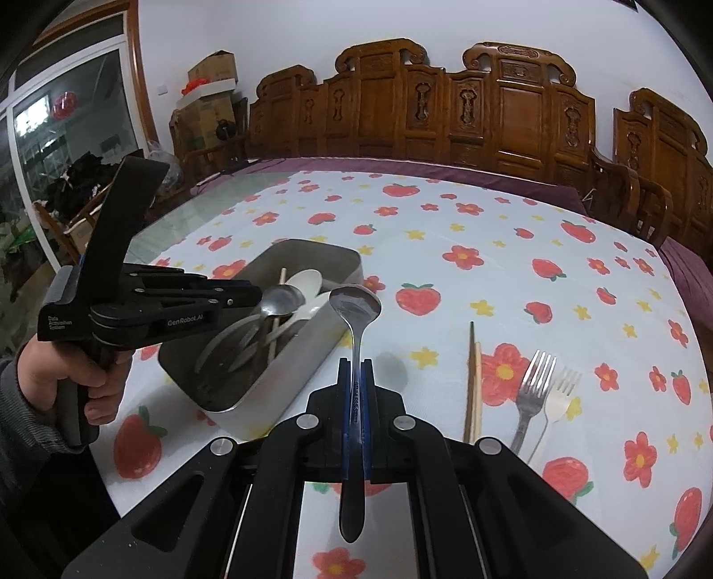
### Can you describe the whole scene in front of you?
A table covered with a white cloth printed with strawberries, flowers and stars holds a metal container of utensils, with two chopsticks and two forks laid out beside it. A spoon is held in the black gripper in the foreground, and a person's hand holds another black gripper on the left. Behind the table are carved wooden seats, with cardboard boxes and a glass door to the left.

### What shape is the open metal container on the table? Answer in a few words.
Rectangular with rounded corners

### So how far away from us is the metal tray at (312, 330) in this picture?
8.6 inches

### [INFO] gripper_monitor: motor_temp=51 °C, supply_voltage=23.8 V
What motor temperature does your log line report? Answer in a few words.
51 °C

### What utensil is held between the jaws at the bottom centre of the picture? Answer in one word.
Spoon

